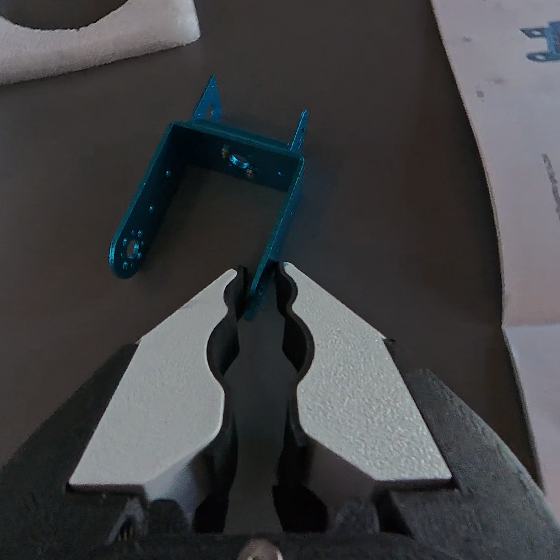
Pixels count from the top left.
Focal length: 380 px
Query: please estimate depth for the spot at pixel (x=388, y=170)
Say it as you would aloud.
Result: one hundred seventy-one millimetres
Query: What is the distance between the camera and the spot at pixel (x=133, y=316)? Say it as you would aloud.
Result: one hundred fifty millimetres
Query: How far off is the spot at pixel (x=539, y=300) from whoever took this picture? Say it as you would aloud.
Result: one hundred forty-seven millimetres
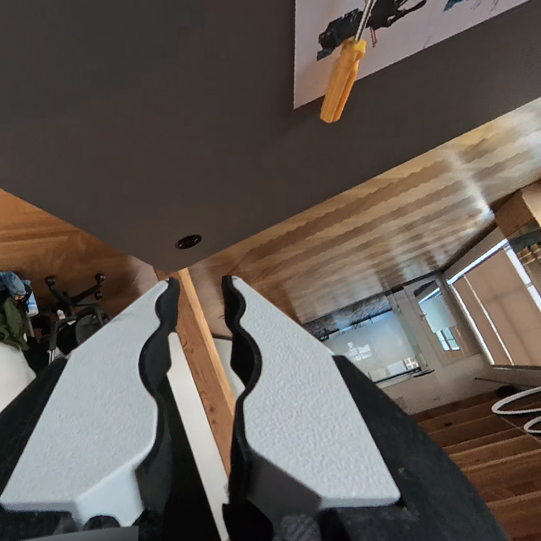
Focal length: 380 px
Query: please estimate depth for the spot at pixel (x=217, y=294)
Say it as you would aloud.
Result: four thousand seven hundred fifty-one millimetres
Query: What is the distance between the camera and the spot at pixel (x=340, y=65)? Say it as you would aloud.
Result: three hundred seven millimetres
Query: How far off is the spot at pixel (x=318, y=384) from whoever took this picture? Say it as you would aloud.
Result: eighty-seven millimetres
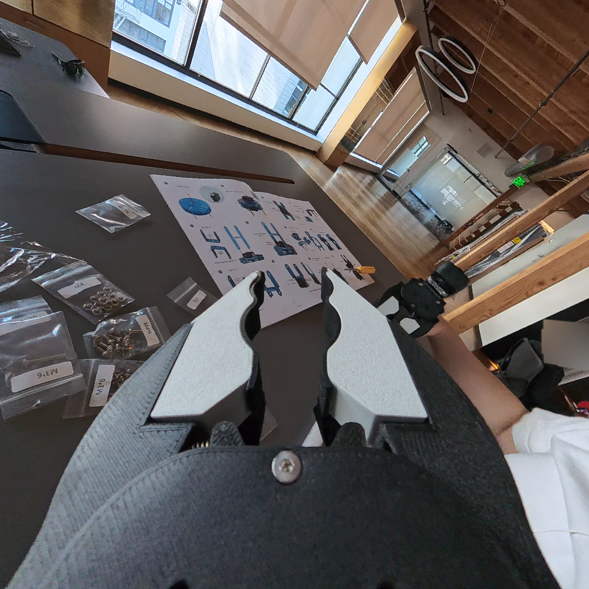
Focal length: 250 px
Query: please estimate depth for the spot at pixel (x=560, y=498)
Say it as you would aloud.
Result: two hundred thirty-three millimetres
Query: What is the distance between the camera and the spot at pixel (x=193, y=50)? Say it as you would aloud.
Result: three thousand twenty millimetres
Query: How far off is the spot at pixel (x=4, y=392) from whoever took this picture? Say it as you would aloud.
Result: one hundred fifty-five millimetres
